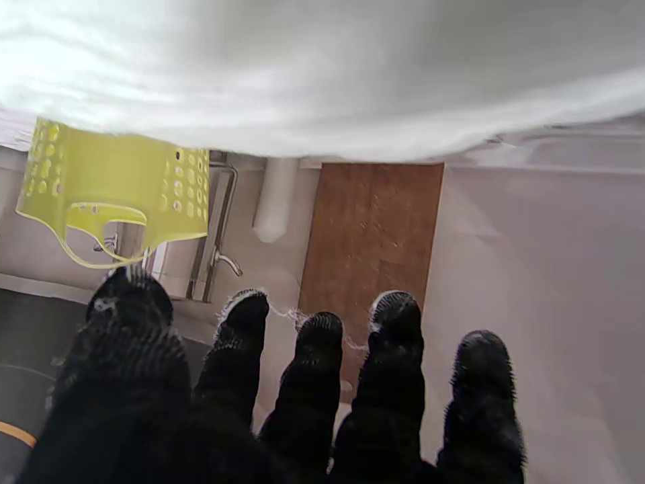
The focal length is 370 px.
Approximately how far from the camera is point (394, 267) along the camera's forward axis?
45.7 cm

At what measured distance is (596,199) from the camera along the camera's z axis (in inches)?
15.79

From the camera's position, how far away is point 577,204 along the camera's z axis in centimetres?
40.5

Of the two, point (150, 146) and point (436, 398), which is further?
point (436, 398)

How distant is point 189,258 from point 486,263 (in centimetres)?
43.6

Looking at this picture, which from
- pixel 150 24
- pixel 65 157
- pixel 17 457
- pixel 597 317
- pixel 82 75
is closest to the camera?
pixel 150 24

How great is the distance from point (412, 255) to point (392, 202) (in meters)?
0.07

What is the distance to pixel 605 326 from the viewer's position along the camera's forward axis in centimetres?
38.5

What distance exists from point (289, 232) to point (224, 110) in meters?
0.39

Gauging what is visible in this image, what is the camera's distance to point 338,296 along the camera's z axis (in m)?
0.48

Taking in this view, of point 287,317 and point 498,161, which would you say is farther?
point 287,317

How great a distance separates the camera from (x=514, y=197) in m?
0.42

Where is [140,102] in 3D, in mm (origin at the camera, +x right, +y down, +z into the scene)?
(-68, -52, 133)

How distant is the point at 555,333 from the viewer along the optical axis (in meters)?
0.40

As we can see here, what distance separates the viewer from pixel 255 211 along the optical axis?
54.9 cm

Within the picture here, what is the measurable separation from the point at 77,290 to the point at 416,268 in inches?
26.68

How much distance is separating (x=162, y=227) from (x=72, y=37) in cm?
26.5

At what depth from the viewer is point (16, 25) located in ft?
0.32

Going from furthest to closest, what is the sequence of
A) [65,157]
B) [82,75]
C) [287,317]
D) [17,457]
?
[17,457] → [287,317] → [65,157] → [82,75]

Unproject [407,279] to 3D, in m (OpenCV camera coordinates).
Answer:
(0.100, 0.046, 0.450)

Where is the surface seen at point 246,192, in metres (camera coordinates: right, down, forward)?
(-0.118, -0.076, 0.562)

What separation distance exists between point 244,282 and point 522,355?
0.36 m

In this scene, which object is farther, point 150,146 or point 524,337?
point 524,337
